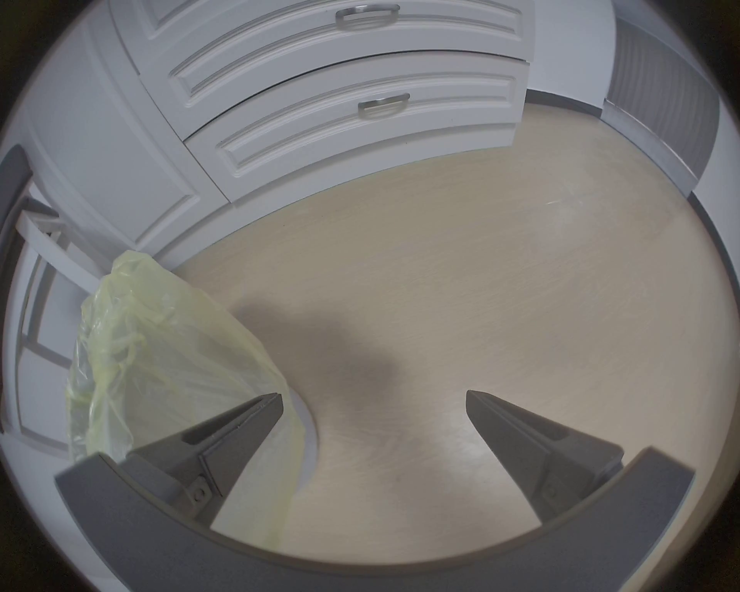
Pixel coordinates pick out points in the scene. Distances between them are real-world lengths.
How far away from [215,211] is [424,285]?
518 millimetres

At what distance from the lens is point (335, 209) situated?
0.418 metres

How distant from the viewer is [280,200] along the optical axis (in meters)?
0.446

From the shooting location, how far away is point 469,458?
184mm

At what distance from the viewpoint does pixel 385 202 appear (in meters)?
0.398

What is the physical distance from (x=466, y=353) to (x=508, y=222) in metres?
0.265

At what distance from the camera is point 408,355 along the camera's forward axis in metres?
0.256

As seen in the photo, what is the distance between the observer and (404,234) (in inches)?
13.69

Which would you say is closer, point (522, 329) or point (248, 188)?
point (522, 329)

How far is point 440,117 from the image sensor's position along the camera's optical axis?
1.140 feet

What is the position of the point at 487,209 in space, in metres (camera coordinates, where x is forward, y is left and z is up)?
(0.341, -0.233, 0.170)

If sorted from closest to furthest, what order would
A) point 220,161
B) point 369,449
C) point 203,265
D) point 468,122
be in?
1. point 369,449
2. point 220,161
3. point 468,122
4. point 203,265

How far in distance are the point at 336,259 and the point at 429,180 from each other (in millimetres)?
282

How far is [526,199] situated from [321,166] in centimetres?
46.2

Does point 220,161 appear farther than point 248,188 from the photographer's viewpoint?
No

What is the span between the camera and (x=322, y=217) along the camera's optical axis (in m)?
0.415

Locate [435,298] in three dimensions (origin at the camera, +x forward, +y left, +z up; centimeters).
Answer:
(28.4, -9.6, -0.3)

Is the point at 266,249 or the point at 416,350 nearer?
the point at 416,350

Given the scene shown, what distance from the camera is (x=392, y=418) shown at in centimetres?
22.4

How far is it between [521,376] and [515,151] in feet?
2.041

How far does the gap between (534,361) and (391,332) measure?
8.06 inches

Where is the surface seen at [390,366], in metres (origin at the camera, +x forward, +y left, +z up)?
(0.254, -0.028, -0.093)

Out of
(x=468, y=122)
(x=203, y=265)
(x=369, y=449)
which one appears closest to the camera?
(x=369, y=449)
